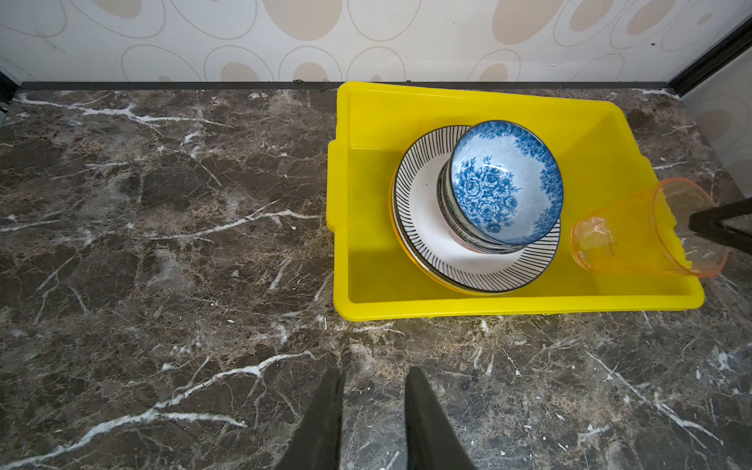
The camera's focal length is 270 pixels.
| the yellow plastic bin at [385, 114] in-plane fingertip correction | 0.02 meters right; 0.06 meters up. |
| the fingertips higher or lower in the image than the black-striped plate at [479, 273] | Lower. |
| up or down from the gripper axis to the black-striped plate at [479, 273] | Down. |
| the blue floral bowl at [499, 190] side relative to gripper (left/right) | Right. |
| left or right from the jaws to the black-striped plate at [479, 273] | Right. |
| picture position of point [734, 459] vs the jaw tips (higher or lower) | Lower. |
